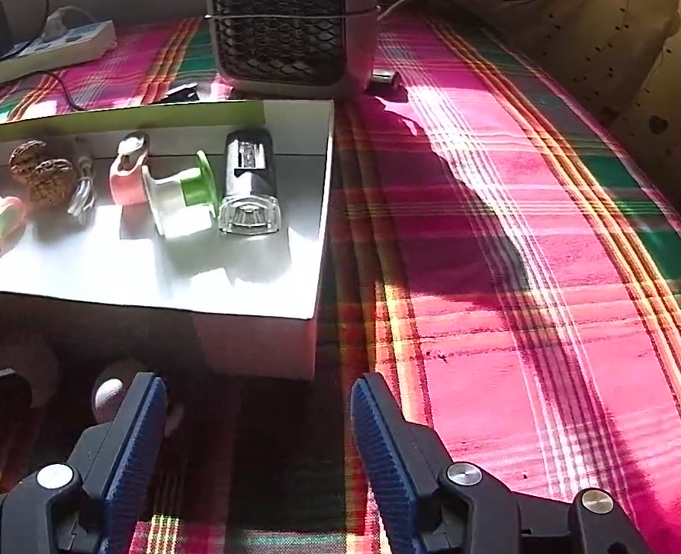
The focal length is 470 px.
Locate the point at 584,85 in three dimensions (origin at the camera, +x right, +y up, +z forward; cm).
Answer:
(36.8, 26.9, 57.8)

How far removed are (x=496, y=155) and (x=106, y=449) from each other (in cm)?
25.7

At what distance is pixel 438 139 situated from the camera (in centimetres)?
27.8

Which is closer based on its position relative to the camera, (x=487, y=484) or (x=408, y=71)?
(x=487, y=484)

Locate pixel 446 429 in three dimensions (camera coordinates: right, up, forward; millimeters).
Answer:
(37, -51, 151)

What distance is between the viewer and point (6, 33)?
0.395 metres

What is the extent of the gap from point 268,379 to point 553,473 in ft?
0.349

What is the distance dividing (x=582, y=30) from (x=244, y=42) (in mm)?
549

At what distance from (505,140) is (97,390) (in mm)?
268

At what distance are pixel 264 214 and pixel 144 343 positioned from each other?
0.082m

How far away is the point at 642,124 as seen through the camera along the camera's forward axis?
22.05 inches

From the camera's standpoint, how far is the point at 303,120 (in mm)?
243

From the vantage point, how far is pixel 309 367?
157mm

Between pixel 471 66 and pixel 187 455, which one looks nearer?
pixel 187 455

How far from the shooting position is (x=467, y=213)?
22.8 cm

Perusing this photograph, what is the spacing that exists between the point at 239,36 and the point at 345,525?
0.942 ft

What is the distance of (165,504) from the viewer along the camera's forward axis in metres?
0.128

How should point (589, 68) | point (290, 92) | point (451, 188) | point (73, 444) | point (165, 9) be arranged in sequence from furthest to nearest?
point (589, 68)
point (165, 9)
point (290, 92)
point (451, 188)
point (73, 444)

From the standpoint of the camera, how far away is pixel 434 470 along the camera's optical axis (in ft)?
0.274

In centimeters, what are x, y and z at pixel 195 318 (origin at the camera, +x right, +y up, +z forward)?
(-4.4, -1.3, 13.9)

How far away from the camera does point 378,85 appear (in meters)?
0.328

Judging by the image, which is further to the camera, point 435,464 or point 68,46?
point 68,46

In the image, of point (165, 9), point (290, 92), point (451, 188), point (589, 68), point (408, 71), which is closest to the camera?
point (451, 188)
